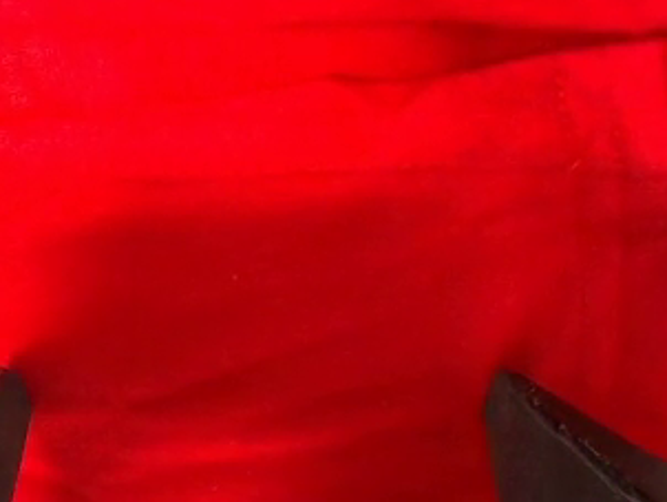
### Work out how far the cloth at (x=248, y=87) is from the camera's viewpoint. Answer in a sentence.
I'd estimate 0.134 meters.

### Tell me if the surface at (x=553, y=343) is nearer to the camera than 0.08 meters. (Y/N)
N

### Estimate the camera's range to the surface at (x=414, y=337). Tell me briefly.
0.148 meters.

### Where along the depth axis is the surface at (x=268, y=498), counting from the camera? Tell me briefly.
Estimated at 0.163 meters.

